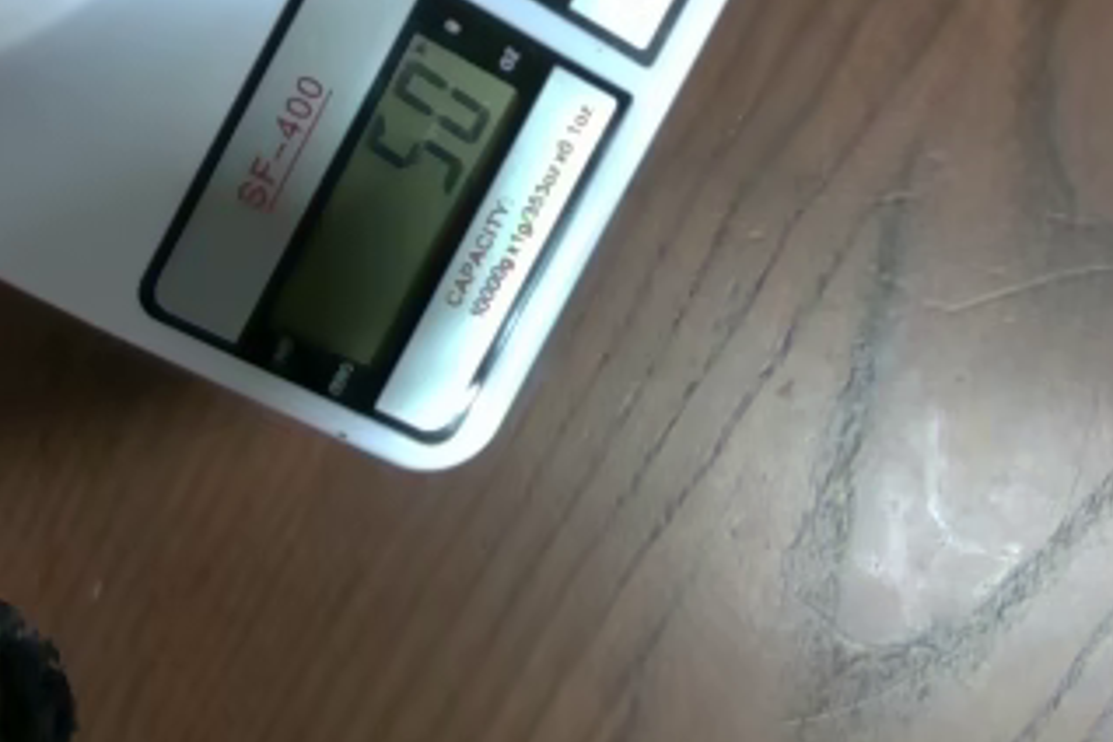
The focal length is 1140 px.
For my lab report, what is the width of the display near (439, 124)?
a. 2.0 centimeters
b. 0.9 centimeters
a
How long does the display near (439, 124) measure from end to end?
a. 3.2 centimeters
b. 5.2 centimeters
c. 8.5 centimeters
b
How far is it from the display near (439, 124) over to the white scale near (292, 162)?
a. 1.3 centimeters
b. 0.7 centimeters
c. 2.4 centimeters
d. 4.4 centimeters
c
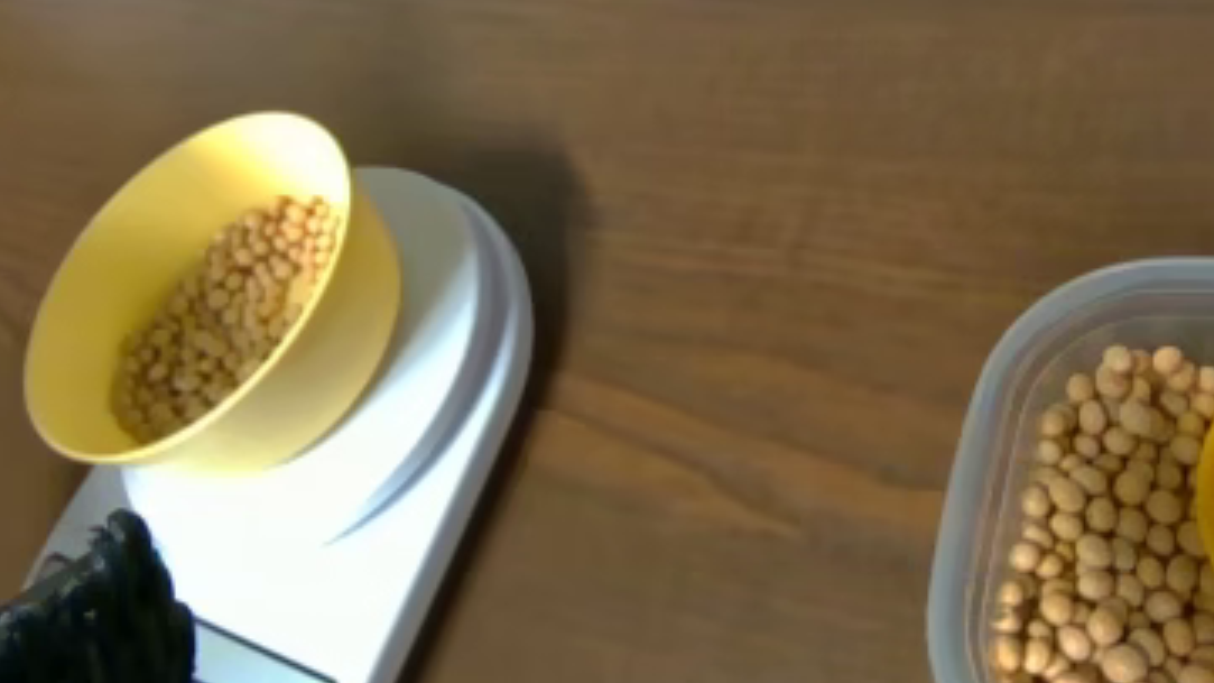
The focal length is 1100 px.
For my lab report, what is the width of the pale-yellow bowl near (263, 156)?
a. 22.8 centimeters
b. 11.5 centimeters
b
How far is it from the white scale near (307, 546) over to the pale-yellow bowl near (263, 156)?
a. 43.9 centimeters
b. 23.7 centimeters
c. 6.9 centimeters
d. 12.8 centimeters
d
